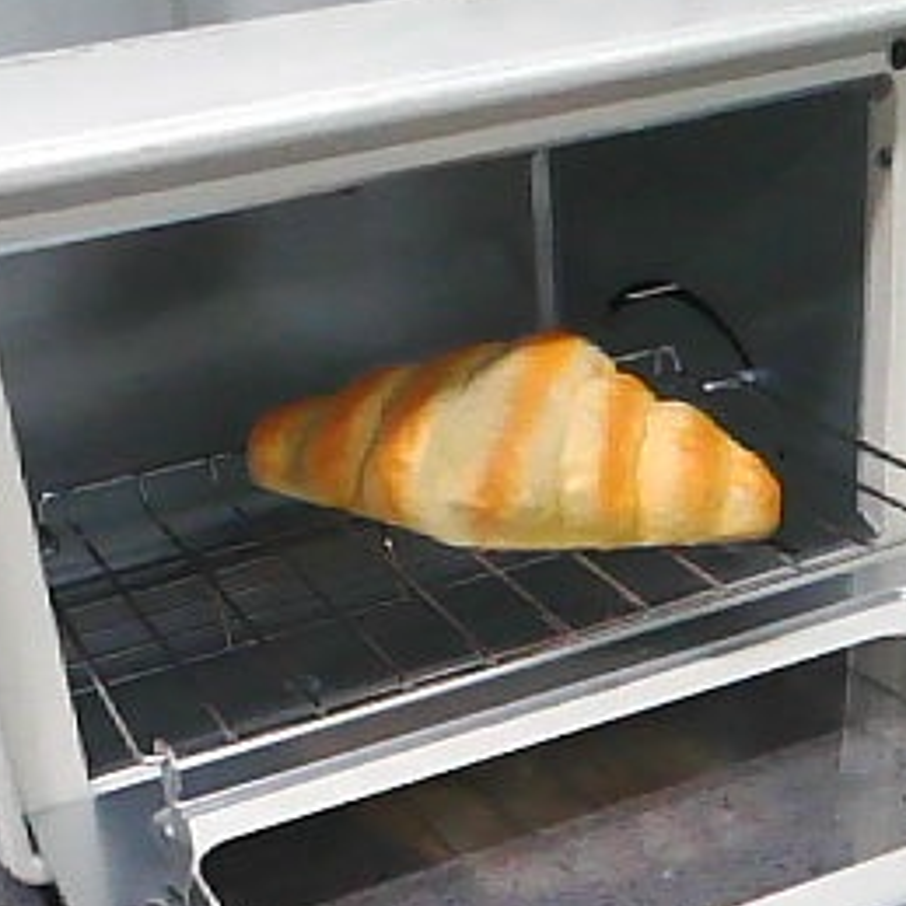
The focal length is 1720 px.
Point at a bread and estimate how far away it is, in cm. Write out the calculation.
Pixel: (519, 442)
Endpoints: (514, 344), (514, 547)
Span in pixels = 547 − 344 = 203 px
Physical span ≈ 5.7 cm
Depth = focal length × physical span / span in pixels = 1720 × 5.7 / 203 = 48.3 cm
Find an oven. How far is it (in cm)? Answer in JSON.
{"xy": [690, 830], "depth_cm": 47.7}
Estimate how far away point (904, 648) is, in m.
0.497
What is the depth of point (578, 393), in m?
0.453
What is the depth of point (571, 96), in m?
0.420
